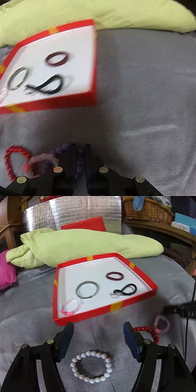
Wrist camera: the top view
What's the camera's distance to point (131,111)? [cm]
14.5 centimeters
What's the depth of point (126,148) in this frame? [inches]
4.7 inches
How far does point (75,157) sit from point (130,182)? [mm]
51 millimeters
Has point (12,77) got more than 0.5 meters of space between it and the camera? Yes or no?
no
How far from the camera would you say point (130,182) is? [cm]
6.4 centimeters
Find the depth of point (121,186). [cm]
5.7 centimeters
